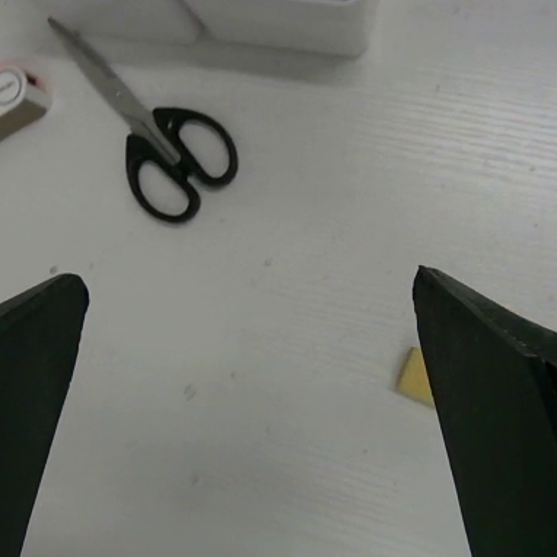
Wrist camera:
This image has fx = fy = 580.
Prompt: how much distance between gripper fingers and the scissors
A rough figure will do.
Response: 20 cm

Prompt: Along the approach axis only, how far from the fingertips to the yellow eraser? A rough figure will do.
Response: 4 cm

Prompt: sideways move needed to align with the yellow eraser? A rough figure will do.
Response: 8 cm to the right

